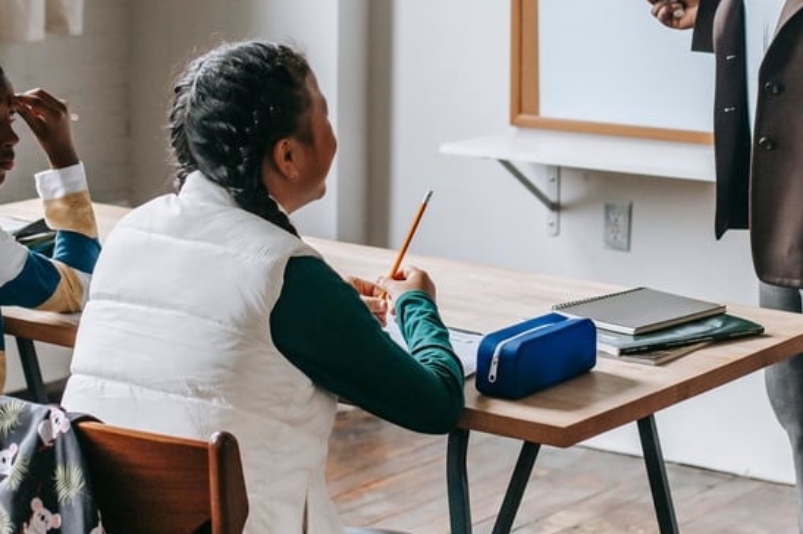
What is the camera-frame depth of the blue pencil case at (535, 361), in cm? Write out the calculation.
Edges: (474, 376), (597, 335)
Physical span parallel to the image plane ≈ 15.9 cm
Apparent span = √((597 - 474)² + (376 - 335)²) = 130 px
Focal length ≈ 1830 px
Depth = focal length × physical span / apparent span = 1830 × 15.9 / 130 = 223.8 cm
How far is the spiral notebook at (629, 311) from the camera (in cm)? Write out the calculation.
Edges: (555, 306), (725, 311)
Physical span parallel to the image plane ≈ 23.5 cm
Apparent span = √((725 - 555)² + (311 - 306)²) = 170 px
Depth = focal length × physical span / apparent span = 1830 × 23.5 / 170 = 253.0 cm
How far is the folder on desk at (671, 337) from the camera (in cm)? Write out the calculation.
Edges: (599, 352), (764, 327)
Physical span parallel to the image plane ≈ 22.1 cm
Apparent span = √((764 - 599)² + (352 - 327)²) = 167 px
Depth = focal length × physical span / apparent span = 1830 × 22.1 / 167 = 242.2 cm
